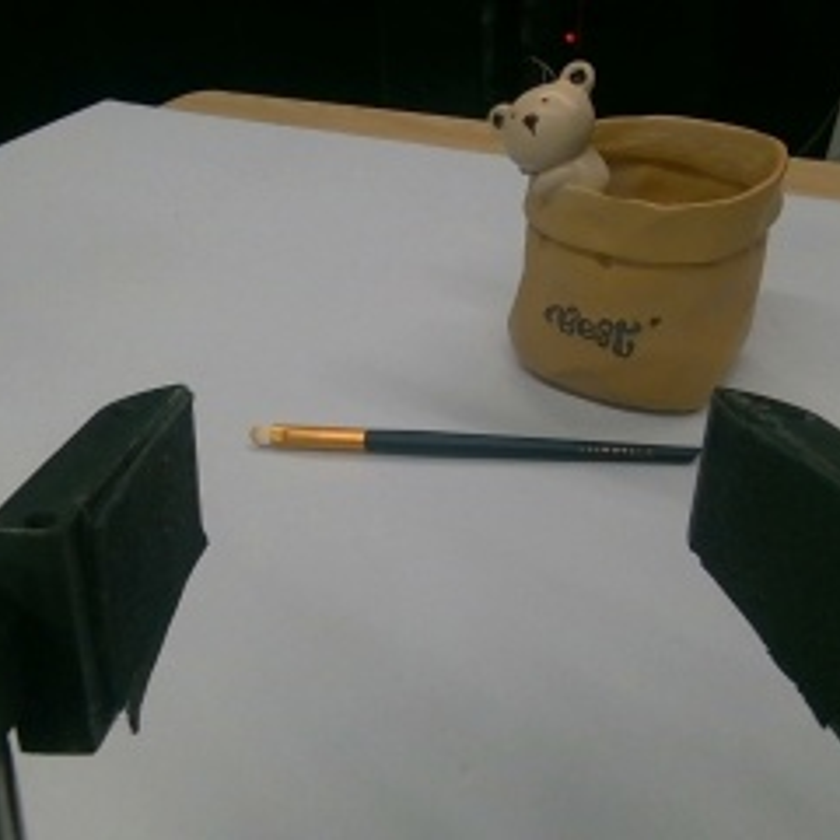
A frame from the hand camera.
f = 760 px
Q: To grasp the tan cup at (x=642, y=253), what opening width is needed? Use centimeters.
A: around 7.3 centimeters
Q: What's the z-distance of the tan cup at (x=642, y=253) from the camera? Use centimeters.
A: around 22.3 centimeters
